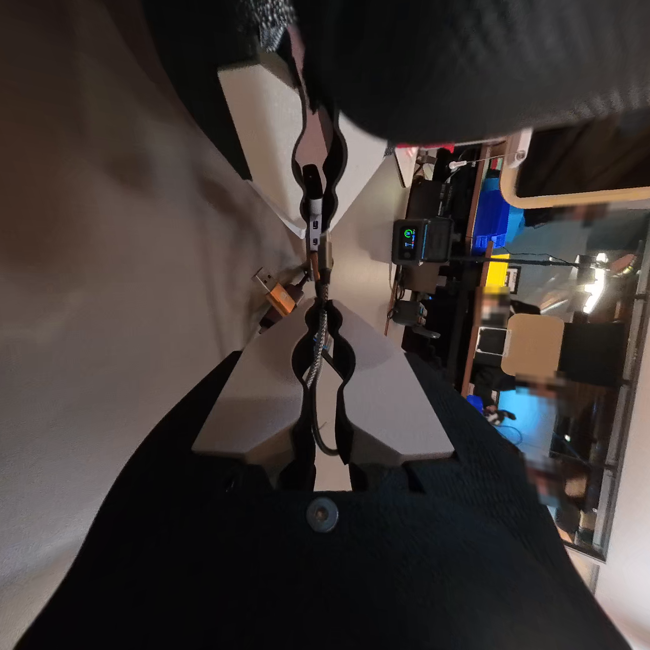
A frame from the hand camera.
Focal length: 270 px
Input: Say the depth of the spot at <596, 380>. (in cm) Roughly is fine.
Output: 123 centimeters
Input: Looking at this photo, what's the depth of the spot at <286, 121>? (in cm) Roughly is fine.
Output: 10 centimeters
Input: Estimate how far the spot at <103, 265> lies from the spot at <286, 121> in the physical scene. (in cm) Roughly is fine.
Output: 10 centimeters
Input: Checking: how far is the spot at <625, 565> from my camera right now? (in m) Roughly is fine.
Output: 2.74 meters
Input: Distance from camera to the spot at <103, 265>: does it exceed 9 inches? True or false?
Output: False
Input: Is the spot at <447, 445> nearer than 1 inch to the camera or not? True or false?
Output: False
